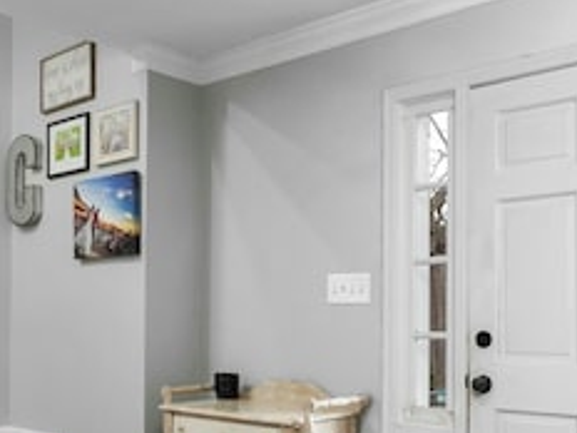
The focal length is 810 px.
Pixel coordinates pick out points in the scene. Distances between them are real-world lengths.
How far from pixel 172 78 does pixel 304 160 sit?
2.76 ft

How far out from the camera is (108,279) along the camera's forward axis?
4.05 meters

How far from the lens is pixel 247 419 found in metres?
3.18

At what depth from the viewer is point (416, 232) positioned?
337 centimetres

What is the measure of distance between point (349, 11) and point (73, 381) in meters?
2.30

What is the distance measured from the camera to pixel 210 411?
3345 millimetres

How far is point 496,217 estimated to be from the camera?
10.2 ft

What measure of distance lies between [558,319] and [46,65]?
3107mm

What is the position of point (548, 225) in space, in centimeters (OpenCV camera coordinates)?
(92, 4, 296)

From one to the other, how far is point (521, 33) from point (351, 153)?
82 cm

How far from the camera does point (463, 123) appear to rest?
10.5ft

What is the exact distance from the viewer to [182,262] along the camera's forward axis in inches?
157

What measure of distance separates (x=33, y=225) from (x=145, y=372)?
131cm

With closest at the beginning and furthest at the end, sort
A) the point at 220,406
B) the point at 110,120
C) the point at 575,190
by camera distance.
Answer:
1. the point at 575,190
2. the point at 220,406
3. the point at 110,120

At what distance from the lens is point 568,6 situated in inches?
118

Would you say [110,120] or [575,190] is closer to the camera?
[575,190]

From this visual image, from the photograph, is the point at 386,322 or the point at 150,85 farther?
the point at 150,85

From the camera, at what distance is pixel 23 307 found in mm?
4587

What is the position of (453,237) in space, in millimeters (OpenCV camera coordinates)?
(637, 92, 3194)

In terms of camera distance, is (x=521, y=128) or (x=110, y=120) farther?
(x=110, y=120)

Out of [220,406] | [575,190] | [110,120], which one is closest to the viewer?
[575,190]

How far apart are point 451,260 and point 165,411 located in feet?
4.62

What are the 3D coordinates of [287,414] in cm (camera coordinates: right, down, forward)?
(-1, 81, 324)
